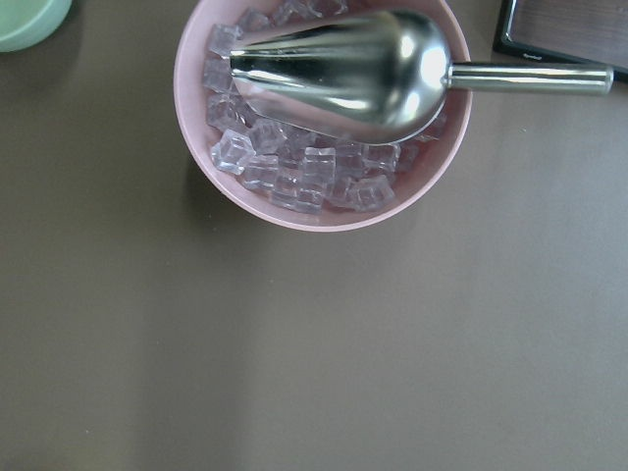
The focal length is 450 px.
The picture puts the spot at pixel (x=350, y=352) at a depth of 392 mm.
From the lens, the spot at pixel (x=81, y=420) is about 383 mm away.
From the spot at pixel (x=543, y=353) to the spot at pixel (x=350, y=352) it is 169 mm.
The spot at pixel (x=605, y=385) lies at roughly 398 mm from the camera.
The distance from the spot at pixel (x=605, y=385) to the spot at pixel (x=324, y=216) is 298 mm.
